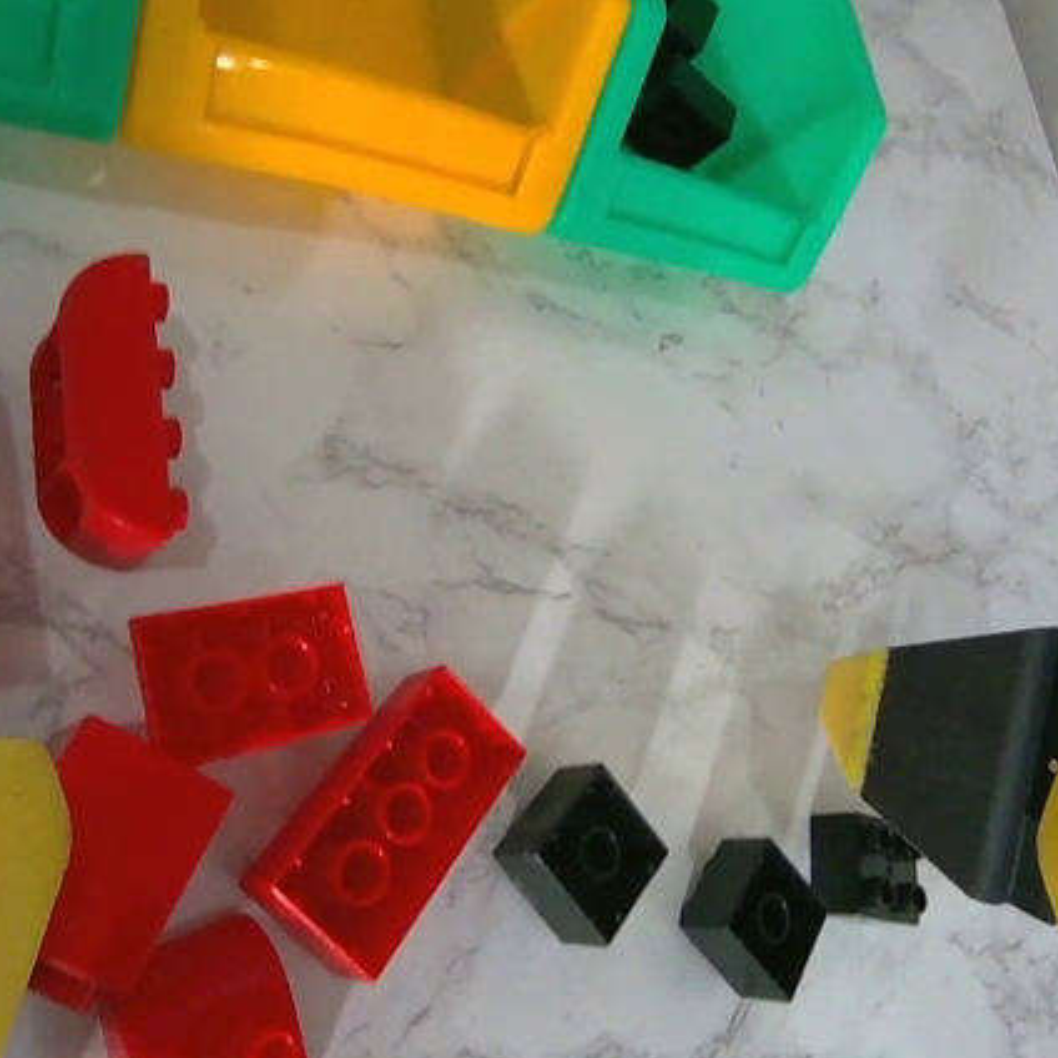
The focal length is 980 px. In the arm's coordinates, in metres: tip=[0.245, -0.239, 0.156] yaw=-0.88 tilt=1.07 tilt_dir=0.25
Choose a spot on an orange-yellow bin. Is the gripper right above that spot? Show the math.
Orange-yellow bin: pixel (405, 48)
Spot straight below the gripper: (175, 840)
Gap right in the image ~ 0.043 m
Gap up in the image ~ 0.243 m
Image right, in the arm's axes = (cos(yaw), sin(yaw)) = (cos(-0.88), sin(-0.88)) = (0.637, -0.771)
Image up, in the arm's axes = (-sin(yaw), cos(yaw)) = (0.771, 0.637)
Move = gap right * image right + gap up * image up = 0.043 * (0.637, -0.771) + 0.243 * (0.771, 0.637) = (0.215, 0.122) m
Goal = tip + move = (0.245, -0.239) + (0.215, 0.122) = (0.460, -0.117) m
Length of the move = sqrt(0.215**2 + 0.122**2) = 0.247 m
Lined up (within 0.02 m)? 0.247 >= 0.02, so no
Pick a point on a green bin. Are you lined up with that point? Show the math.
Green bin: pixel (754, 215)
Spot straight below the gripper: (175, 840)
Gap right in the image ~ 0.159 m
Gap up in the image ~ 0.208 m
Image right, in the arm's axes = (cos(yaw), sin(yaw)) = (cos(-0.88), sin(-0.88)) = (0.637, -0.771)
Image up, in the arm's axes = (-sin(yaw), cos(yaw)) = (0.771, 0.637)
Move = gap right * image right + gap up * image up = 0.159 * (0.637, -0.771) + 0.208 * (0.771, 0.637) = (0.262, 0.010) m
Goal = tip + move = (0.245, -0.239) + (0.262, 0.010) = (0.507, -0.229) m
Length of the move = sqrt(0.262**2 + 0.010**2) = 0.262 m
Lined up (within 0.02 m)? 0.262 >= 0.02, so no
